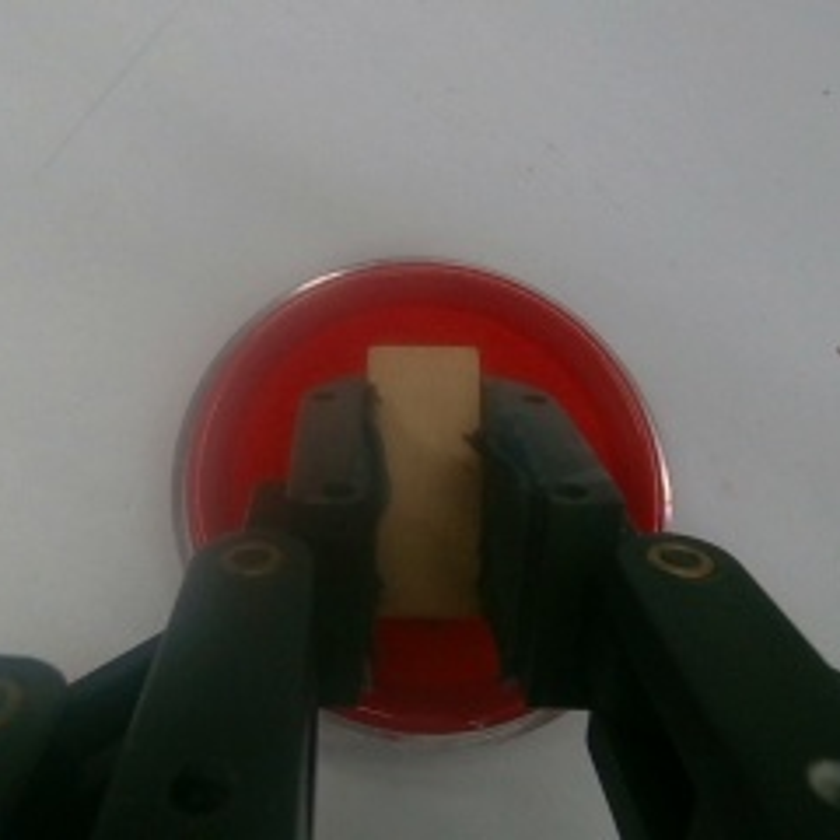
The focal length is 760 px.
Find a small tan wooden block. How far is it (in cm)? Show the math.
Pixel: (425, 376)
Edges: (422, 346), (430, 612)
Span in pixels = √((430 - 422)² + (612 - 346)²) = 266 px
True span ≈ 3.3 cm
Distance from the camera = focal length · true span / span in pixels = 760 · 3.3 / 266 = 9.4 cm
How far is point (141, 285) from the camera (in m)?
0.144
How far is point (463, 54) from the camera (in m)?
0.164
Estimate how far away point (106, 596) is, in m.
0.128
